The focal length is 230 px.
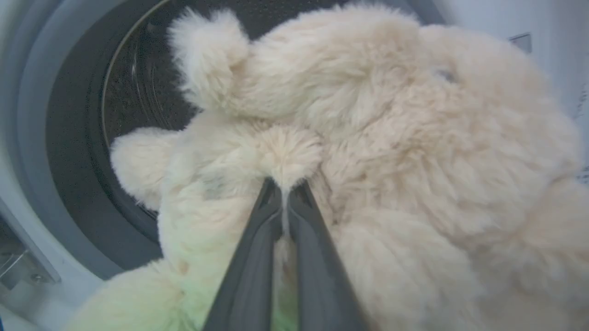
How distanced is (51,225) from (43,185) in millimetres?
42

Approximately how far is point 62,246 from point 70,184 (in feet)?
0.21

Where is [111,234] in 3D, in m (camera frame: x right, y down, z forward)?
(-0.164, 0.068, 0.200)

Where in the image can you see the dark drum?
(134, 92)

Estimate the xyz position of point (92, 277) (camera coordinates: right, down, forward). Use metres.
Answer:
(-0.191, 0.114, 0.207)

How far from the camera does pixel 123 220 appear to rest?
0.22 m

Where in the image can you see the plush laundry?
(391,151)

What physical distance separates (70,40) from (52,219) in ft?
0.47

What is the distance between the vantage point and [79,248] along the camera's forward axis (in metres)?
0.18

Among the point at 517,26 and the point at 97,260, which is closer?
the point at 517,26

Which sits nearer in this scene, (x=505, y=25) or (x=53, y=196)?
(x=505, y=25)

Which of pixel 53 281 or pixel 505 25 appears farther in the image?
pixel 53 281

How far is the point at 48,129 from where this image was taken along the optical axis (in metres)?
0.14

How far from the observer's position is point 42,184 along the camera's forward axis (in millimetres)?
156

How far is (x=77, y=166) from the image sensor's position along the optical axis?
6.93 inches

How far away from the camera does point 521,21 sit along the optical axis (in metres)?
0.13

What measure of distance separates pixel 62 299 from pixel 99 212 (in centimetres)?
11.3

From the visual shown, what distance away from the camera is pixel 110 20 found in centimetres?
12.9

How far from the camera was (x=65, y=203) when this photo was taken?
165 mm
